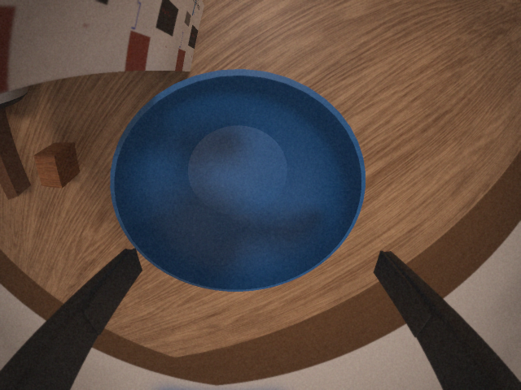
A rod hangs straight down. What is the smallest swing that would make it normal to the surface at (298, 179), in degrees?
35 deg
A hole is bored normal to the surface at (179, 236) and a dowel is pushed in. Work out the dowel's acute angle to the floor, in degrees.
36 deg
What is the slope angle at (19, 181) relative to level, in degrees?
90 deg
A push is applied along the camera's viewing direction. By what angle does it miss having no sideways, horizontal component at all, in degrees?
32 deg
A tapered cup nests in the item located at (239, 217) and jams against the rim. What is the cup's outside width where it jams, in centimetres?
14.1 centimeters
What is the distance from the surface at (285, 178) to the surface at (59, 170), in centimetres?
18.0 centimeters
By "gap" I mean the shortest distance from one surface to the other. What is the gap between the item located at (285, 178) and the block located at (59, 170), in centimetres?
7.2 centimeters
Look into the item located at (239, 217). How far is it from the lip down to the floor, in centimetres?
5.1 centimeters
